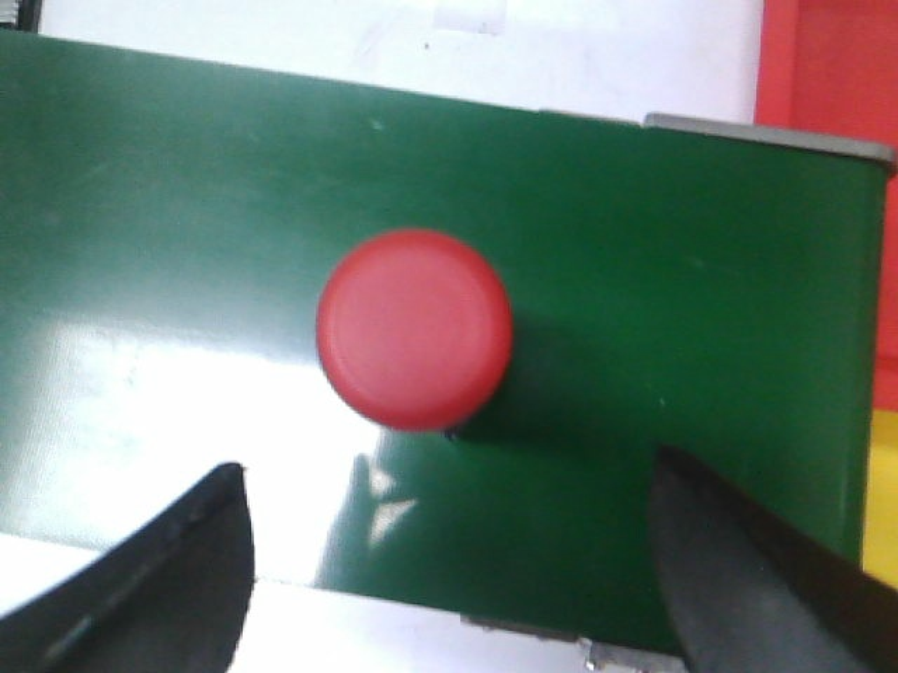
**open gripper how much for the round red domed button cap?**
Approximately 1.3in

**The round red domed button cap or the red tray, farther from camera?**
The red tray

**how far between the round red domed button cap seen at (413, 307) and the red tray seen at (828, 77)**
Approximately 10.0in

